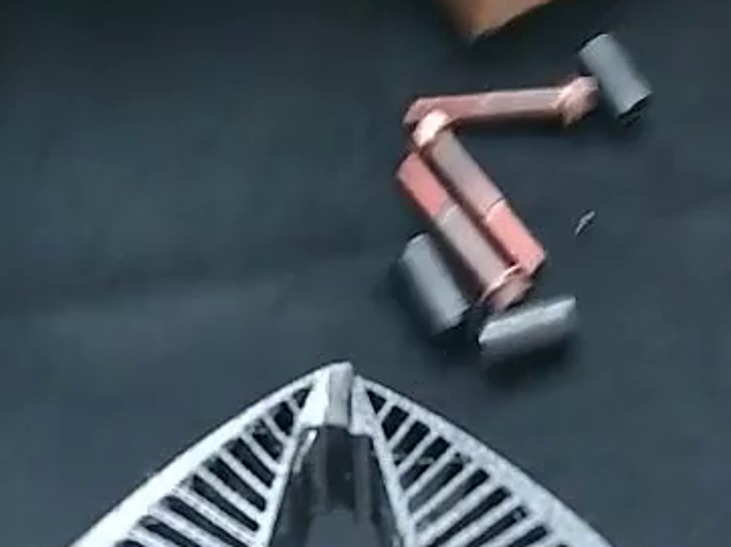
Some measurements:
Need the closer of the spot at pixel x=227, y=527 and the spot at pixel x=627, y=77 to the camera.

spot at pixel x=227, y=527

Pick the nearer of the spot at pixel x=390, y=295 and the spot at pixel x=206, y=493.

spot at pixel x=206, y=493

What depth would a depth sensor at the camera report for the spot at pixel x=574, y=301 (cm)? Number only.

33.7

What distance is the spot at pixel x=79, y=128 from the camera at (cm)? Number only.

37.0

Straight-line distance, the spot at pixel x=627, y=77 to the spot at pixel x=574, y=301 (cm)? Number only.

9.9

